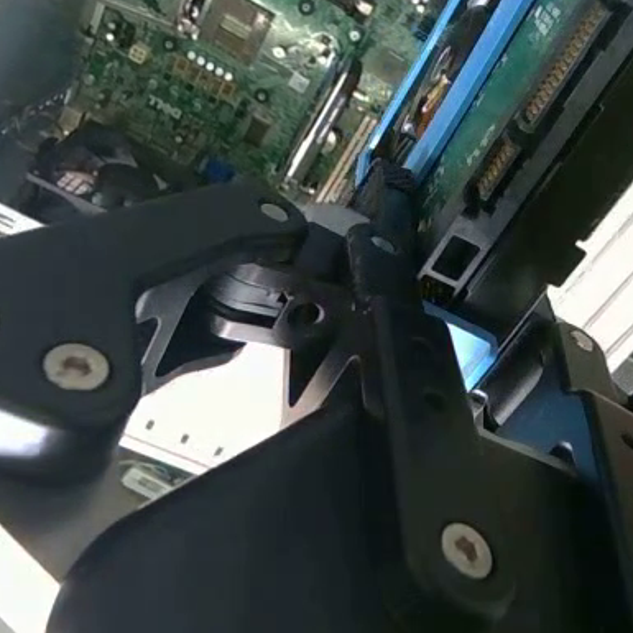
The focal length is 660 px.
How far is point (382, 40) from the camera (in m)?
0.467
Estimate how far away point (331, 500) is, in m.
0.070
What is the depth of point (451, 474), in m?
0.072
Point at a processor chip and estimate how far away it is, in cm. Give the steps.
Position in the image: (237, 23)
Opposite edges: (209, 10), (263, 39)
Span in pixels = √((263 - 209)² + (39 - 10)²) = 61 px
True span ≈ 4.2 cm
Distance = focal length × true span / span in pixels = 660 × 4.2 / 61 = 45.4 cm
